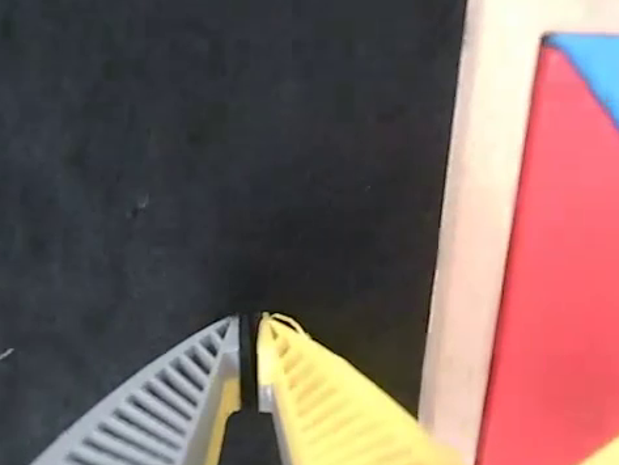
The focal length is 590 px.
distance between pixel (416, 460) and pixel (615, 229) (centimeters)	6.0
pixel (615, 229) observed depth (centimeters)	11.5
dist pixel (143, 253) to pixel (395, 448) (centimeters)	5.8
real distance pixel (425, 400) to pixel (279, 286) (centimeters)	3.9
